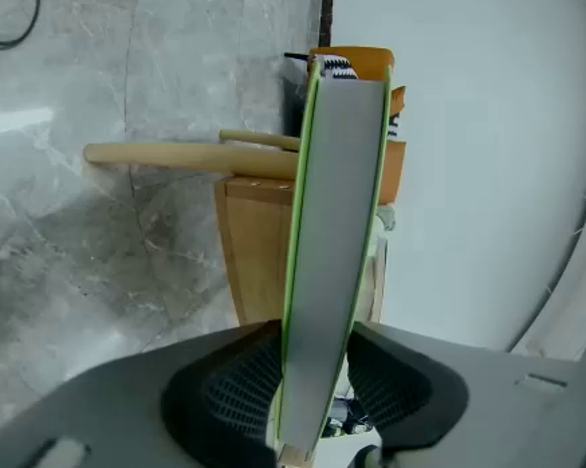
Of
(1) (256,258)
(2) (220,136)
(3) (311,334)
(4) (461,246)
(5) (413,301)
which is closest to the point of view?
(3) (311,334)

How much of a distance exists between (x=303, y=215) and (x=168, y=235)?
55.9cm

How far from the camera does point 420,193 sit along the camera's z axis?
1370 mm

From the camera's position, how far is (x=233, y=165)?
22.8cm

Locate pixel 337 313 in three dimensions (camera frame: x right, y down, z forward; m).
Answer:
(0.022, 0.040, 0.096)

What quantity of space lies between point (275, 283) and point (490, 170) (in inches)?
72.05

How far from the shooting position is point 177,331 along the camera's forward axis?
1.971 feet

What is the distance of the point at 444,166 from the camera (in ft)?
4.034

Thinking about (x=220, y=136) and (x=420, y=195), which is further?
(x=420, y=195)

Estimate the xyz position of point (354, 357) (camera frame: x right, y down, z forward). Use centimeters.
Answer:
(3.2, 6.7, 9.7)

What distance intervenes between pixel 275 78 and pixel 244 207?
37.28 inches

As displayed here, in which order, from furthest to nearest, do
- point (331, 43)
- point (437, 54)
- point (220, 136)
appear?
point (331, 43) → point (437, 54) → point (220, 136)

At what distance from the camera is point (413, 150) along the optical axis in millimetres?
1271

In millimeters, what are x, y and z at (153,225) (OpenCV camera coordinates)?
(-360, -18, 477)

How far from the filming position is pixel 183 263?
0.595 m

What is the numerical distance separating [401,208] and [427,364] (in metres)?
1.645

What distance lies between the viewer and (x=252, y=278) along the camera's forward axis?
10.10 inches

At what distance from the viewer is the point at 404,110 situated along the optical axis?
3.875ft

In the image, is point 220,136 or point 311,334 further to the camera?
point 220,136

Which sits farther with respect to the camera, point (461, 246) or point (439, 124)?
point (461, 246)

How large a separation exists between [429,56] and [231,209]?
176.6cm

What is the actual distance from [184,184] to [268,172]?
43.8 cm

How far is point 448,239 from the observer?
1.408 metres
